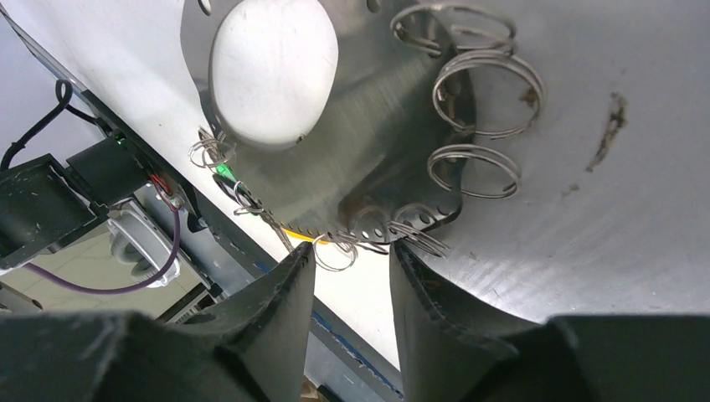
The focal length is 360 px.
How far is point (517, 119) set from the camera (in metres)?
0.080

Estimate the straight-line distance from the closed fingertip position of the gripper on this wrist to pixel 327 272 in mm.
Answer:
85

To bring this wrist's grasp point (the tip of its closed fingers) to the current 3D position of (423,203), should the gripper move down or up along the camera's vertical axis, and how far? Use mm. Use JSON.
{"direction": "up", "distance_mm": 18}

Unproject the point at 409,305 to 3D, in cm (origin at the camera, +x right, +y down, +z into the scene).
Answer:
(1.4, 2.5, 9.1)

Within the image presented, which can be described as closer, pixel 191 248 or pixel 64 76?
pixel 64 76

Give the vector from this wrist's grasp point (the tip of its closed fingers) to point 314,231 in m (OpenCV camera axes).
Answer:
(-0.021, -0.003, 0.048)

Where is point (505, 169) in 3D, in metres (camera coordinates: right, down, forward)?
(0.037, -0.009, 0.089)

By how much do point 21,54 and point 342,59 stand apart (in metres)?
0.673

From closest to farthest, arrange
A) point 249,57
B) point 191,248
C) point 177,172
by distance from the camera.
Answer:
1. point 249,57
2. point 177,172
3. point 191,248

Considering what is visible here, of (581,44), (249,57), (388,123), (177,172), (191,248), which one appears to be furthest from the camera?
(191,248)

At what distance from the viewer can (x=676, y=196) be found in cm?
6.8

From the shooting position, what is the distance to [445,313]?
0.248 ft

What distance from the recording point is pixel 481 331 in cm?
6.1

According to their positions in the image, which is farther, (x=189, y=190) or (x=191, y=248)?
(x=191, y=248)

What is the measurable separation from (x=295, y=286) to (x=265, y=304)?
0.017 meters

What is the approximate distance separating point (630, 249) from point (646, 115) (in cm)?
3.3

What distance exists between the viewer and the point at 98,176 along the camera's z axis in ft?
1.194

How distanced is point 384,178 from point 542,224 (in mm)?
52

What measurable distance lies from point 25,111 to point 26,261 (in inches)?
15.25

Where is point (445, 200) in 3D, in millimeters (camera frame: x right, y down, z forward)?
(28, -1, 112)

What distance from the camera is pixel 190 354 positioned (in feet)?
0.140

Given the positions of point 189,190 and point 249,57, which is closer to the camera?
point 249,57

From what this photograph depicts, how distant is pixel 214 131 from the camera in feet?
0.668

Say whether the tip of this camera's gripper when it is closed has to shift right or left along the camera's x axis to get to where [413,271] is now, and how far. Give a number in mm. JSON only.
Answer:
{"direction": "right", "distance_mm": 18}

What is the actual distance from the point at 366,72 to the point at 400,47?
0.049ft

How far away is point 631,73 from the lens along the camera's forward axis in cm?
6.1

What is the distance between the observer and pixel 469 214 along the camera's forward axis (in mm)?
109
